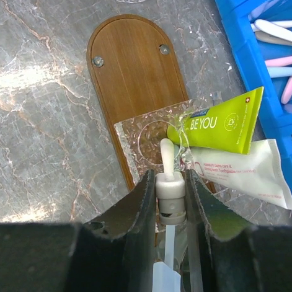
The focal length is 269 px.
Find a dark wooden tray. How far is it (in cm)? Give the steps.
Position in the image: (131, 75)
Edge pixels: (102, 109), (184, 82)
Size in the image = sqrt((184 - 102)^2 + (109 - 82)^2) = 86 px
Actual size ≈ 10.1 cm
Depth = focal length * actual size / size in the image = 269 * 10.1 / 86 = 31.6 cm
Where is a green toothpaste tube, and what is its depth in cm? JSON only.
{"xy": [222, 124], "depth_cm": 20.1}
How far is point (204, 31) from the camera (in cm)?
35.9
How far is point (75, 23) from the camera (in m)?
0.305
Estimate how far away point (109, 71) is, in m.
0.293
